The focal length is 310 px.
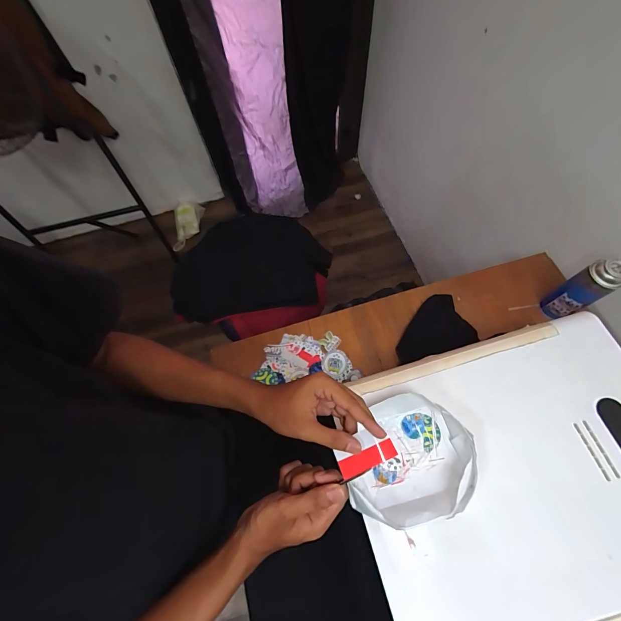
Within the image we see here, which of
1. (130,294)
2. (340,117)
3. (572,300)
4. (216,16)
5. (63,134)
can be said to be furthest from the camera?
(340,117)

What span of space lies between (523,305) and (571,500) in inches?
17.50

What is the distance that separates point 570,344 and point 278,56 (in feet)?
5.256

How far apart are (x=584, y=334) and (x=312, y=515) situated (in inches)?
21.12

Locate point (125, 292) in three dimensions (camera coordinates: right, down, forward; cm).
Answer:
(-103.6, -10.0, 173.4)

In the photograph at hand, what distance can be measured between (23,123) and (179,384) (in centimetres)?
128.8

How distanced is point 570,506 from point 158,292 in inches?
74.05

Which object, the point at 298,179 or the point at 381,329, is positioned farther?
the point at 298,179

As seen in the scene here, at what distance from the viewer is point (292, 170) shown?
6.109 feet

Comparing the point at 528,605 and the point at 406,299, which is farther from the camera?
the point at 406,299

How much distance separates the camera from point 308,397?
357 mm

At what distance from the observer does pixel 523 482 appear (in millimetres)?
462

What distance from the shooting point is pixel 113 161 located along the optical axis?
1260 millimetres

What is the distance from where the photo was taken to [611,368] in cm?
50.6

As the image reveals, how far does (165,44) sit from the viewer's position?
1206 mm

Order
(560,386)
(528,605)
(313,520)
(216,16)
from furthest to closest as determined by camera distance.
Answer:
(216,16), (560,386), (528,605), (313,520)

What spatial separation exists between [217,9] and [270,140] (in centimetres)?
61.0

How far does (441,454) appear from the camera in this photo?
1.576 ft

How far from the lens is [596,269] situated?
0.605 metres

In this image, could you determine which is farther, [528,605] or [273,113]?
[273,113]

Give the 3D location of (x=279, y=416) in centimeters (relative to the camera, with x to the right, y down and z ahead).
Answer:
(-3.7, 12.4, 36.3)

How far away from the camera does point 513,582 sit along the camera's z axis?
1.377 ft

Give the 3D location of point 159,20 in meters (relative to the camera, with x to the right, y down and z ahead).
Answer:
(-0.552, -1.057, 1.129)
